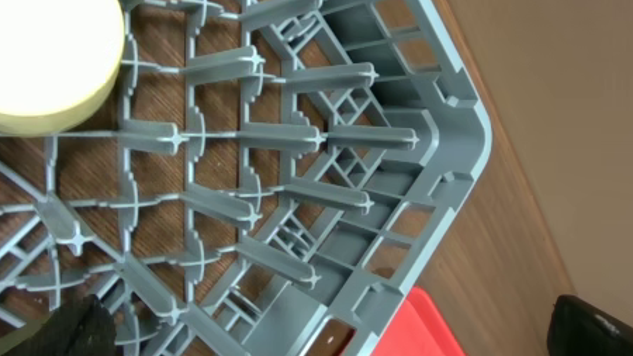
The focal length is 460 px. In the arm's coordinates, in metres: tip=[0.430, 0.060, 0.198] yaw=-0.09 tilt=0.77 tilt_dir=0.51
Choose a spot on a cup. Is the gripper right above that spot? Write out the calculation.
Cup: pixel (14, 21)
Where the gripper would land: (107, 201)
Offset right in the picture: about -0.047 m
Offset up in the picture: about 0.072 m
Picture right, in the arm's axes = (cos(yaw), sin(yaw)) = (cos(-0.09), sin(-0.09)) = (0.996, -0.090)
Picture up, in the arm's axes = (-sin(yaw), cos(yaw)) = (0.090, 0.996)
Move = offset right * picture right + offset up * picture up = -0.047 * (0.996, -0.090) + 0.072 * (0.090, 0.996) = (-0.040, 0.076) m
Goal = tip + move = (0.430, 0.060) + (-0.040, 0.076) = (0.390, 0.136) m
Length of the move = sqrt((-0.040)^2 + 0.076^2) = 0.086 m
Lined up (within 0.02 m)? 0.086 >= 0.02, so no
